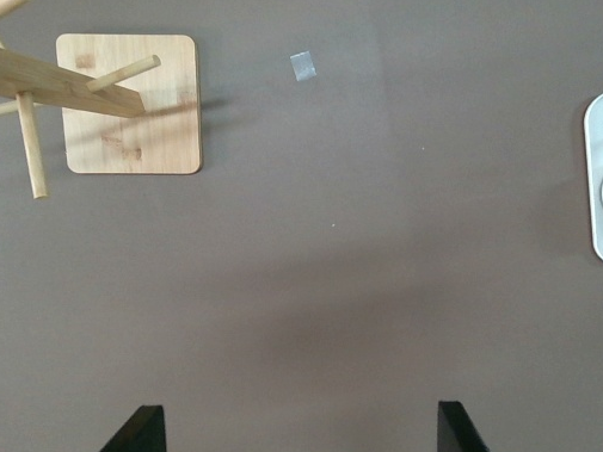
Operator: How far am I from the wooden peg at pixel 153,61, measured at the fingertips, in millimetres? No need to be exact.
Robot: 342
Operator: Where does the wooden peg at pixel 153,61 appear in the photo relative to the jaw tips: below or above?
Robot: above
